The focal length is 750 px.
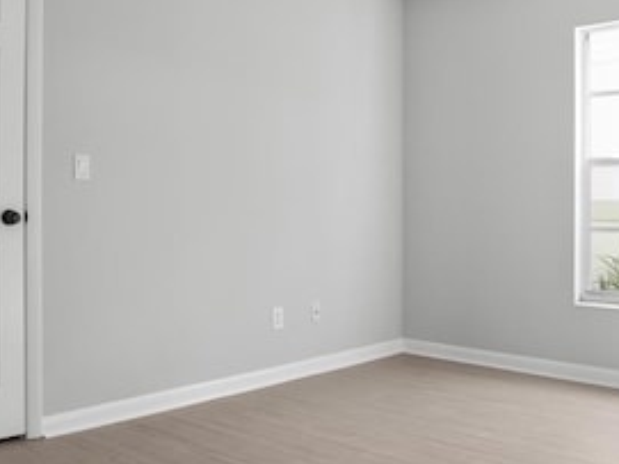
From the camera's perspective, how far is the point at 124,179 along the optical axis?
3.88m

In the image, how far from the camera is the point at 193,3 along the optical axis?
4.14 m

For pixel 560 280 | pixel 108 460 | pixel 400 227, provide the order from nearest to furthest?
pixel 108 460, pixel 560 280, pixel 400 227

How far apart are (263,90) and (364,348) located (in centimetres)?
193

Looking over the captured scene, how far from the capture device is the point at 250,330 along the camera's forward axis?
4.50 metres

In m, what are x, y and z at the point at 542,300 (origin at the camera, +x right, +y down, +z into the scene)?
(1.51, 0.44, 4.73)

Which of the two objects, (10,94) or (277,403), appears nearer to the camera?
(10,94)

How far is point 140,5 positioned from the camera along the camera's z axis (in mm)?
3913

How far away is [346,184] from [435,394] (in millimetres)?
1576

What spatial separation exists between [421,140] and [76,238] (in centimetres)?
267

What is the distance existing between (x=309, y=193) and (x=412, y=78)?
130 centimetres

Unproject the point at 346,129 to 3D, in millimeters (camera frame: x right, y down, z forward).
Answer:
(259, -707, 5079)

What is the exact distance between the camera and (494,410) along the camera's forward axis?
154 inches

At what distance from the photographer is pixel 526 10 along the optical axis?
475 centimetres

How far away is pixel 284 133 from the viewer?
467cm

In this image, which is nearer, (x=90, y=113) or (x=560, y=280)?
(x=90, y=113)

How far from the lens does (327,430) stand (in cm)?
362

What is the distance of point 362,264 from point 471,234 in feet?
2.59

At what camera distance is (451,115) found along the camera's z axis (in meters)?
5.20

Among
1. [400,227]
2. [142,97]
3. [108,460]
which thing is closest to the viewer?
[108,460]

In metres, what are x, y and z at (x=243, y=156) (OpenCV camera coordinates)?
(-0.38, -0.45, 4.44)

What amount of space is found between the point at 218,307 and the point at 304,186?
3.31ft

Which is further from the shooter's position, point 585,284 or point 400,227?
point 400,227
